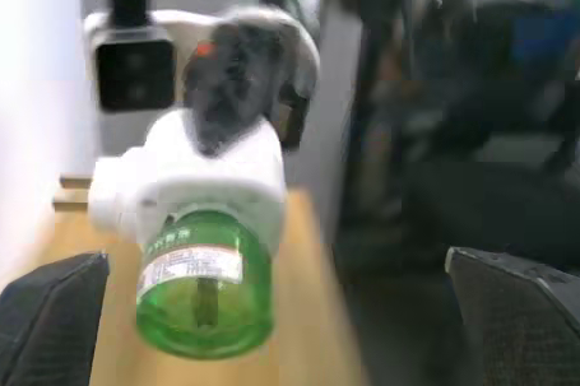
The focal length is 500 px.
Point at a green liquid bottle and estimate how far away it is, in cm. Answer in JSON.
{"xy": [205, 283], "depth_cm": 14.8}
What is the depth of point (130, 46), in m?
0.248
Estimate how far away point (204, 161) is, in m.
0.169
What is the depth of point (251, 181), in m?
0.167
